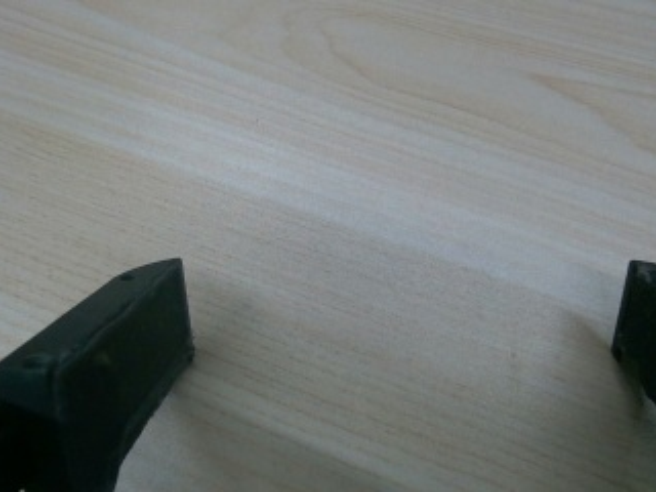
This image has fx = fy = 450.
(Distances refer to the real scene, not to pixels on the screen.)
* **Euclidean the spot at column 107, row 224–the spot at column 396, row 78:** 9.3 cm
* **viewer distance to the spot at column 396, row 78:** 13.7 cm
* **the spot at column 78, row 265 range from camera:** 11.6 cm
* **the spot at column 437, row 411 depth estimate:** 9.4 cm
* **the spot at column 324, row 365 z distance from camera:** 10.0 cm
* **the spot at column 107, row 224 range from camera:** 12.0 cm
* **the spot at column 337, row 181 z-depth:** 12.1 cm
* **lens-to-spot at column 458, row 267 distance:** 10.8 cm
